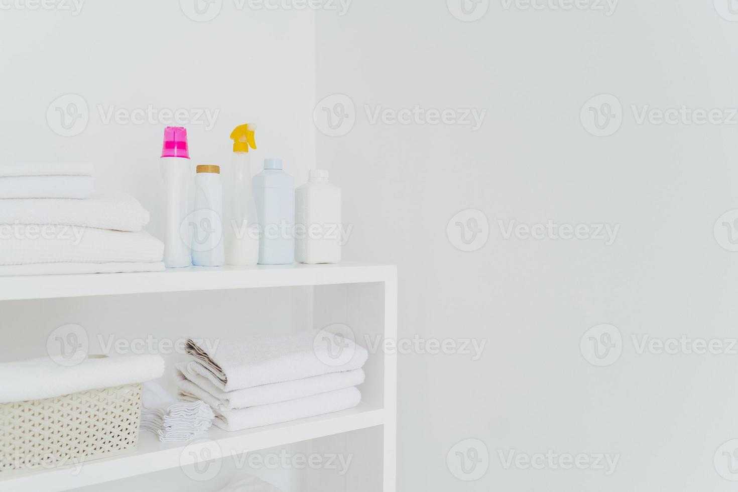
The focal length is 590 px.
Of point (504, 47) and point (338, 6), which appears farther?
point (338, 6)

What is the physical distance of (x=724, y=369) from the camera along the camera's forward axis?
0.81 metres

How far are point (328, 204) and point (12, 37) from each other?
2.09ft

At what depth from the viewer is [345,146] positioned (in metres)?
1.40

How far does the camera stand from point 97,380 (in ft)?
2.66

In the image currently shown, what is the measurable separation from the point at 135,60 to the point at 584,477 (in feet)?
3.69

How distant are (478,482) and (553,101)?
698 millimetres

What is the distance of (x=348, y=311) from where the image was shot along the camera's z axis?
1.17 m

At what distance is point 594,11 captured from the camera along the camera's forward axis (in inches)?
36.9

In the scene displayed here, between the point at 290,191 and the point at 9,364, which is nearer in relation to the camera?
the point at 9,364

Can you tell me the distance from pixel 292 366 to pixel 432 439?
0.37 m

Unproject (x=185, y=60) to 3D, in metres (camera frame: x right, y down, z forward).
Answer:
(-0.39, -0.39, 1.25)

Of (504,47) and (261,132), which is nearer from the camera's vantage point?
(504,47)

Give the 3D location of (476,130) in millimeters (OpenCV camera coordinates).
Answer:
(202, -218, 1117)

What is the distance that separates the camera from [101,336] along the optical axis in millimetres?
1152

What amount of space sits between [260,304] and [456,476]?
567mm

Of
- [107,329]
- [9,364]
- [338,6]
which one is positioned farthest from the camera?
[338,6]

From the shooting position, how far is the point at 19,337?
1069 mm

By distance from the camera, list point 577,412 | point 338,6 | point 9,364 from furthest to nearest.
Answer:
point 338,6 > point 577,412 > point 9,364

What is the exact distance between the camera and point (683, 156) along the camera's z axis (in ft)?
2.78

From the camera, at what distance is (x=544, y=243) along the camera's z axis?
1.00 m

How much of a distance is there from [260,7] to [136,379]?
90 cm

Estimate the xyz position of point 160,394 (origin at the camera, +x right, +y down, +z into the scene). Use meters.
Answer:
(-0.37, 0.26, 1.05)
